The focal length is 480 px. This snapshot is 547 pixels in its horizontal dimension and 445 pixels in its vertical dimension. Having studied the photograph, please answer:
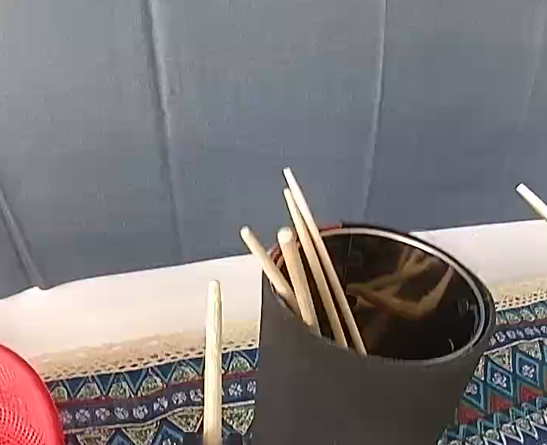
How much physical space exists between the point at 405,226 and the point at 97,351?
361 mm

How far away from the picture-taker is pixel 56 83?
0.356 m

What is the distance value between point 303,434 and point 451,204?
0.420 meters

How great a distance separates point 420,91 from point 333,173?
125 millimetres

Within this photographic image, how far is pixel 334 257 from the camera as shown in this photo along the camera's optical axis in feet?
0.841

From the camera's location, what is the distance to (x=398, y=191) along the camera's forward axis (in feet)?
1.707

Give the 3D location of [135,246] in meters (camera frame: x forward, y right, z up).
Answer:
(0.457, -0.133, -0.021)

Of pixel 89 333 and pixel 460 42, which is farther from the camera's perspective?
pixel 460 42

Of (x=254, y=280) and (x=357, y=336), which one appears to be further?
(x=254, y=280)

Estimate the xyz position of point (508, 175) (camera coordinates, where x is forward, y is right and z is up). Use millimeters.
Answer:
(563, 297, 72)

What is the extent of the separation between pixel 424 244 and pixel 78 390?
0.274 metres

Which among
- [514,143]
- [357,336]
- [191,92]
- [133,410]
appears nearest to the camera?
[357,336]

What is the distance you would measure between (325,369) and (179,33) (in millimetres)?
301

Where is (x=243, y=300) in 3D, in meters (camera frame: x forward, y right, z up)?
(0.457, -0.029, -0.074)

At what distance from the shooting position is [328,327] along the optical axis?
0.790 feet

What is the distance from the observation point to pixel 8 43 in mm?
326

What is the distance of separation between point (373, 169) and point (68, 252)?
31.5 centimetres

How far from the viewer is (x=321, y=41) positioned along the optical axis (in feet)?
1.349

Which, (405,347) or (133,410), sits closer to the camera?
(405,347)

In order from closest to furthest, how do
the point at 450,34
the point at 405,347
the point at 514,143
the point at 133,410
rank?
the point at 405,347
the point at 133,410
the point at 450,34
the point at 514,143

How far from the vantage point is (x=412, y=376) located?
17.0 cm

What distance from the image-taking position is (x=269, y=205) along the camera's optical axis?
48.0 centimetres

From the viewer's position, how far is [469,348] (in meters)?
0.178
